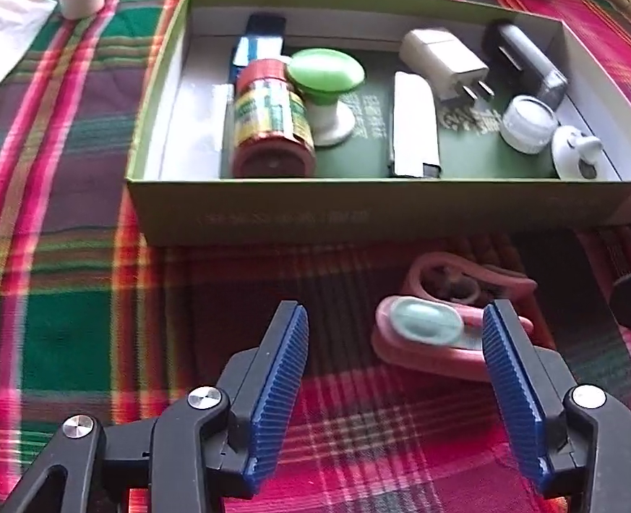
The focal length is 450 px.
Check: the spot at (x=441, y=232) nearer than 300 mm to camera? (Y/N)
Y
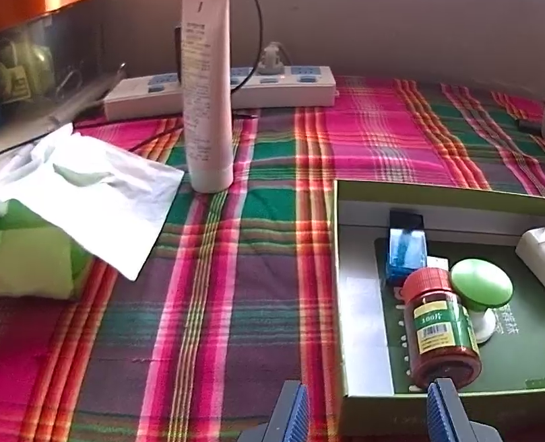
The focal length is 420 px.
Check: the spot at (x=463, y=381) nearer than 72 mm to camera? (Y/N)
N
